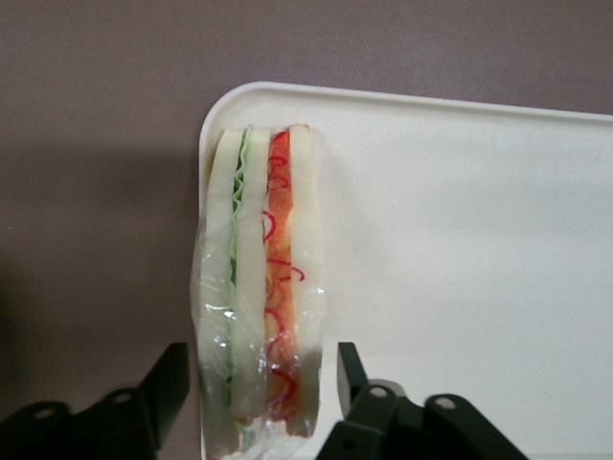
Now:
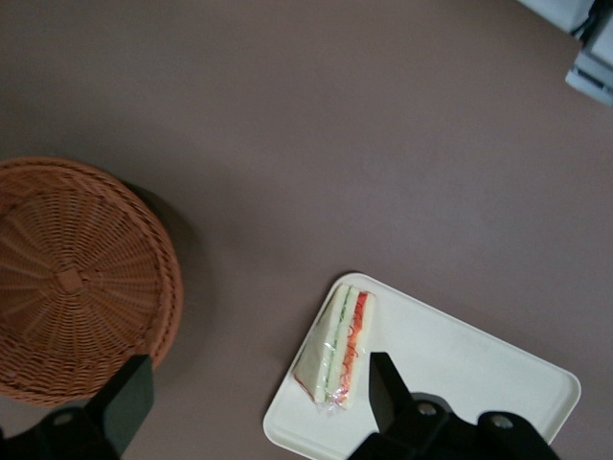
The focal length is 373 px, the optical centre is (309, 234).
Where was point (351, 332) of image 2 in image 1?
[268, 224]
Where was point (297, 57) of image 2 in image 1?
out of view
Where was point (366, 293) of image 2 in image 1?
[286, 130]
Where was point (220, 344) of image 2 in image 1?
[44, 357]
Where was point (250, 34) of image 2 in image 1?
out of view
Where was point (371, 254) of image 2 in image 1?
[257, 29]
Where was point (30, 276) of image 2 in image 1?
out of view
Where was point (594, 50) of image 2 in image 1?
out of view
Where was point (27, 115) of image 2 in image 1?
out of view
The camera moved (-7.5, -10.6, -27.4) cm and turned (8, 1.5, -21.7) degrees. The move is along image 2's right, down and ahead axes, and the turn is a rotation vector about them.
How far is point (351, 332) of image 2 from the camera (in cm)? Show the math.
Match in image 1: (268, 224)
Lens distortion: small
Corrected for the turn = (268, 224) rotated by (-8, -1.5, 21.7) degrees = (255, 259)
Disparity in x = 255 - 351 = -96 px
Pixels from centre = 255 - 309 = -54 px
Depth = (focal length · move right - pixels from centre · move ahead) / disparity = (373 · (-7.5) - (-54) · (-27.4)) / (-96) = (-2797.5 - 1479.6) / (-96) = -4277.1 / (-96) = 44.6 cm
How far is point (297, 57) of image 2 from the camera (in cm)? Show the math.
Match in image 1: out of view, so can't triangulate
Depth ≈ 43.3 cm
